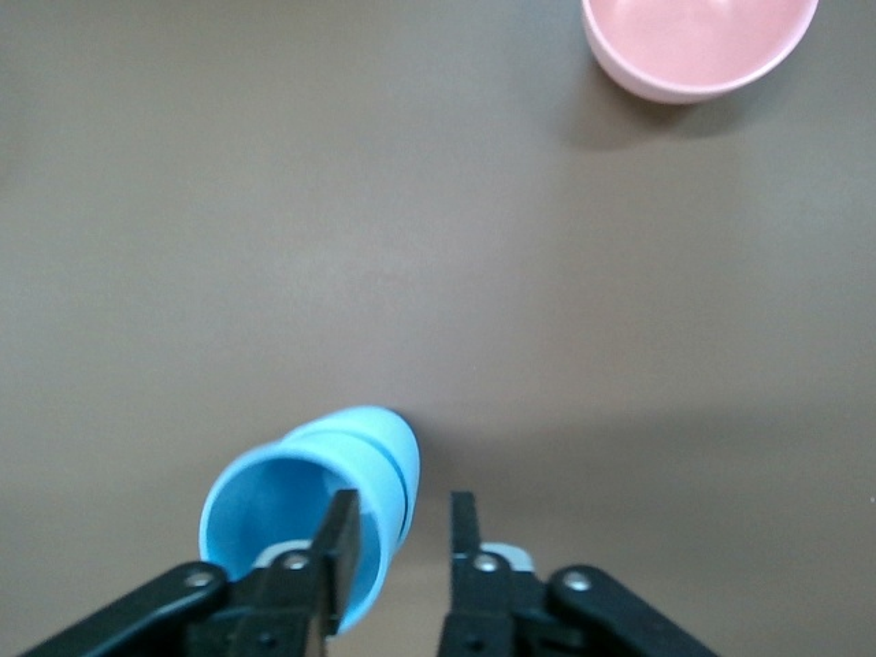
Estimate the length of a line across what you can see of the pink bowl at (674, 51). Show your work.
Real span ≈ 10.9 cm
Edges: (593, 52), (789, 52)
Apparent span = 789 - 593 = 196 px
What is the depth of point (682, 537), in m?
0.356
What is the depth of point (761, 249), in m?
0.356
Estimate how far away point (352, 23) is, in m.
0.371
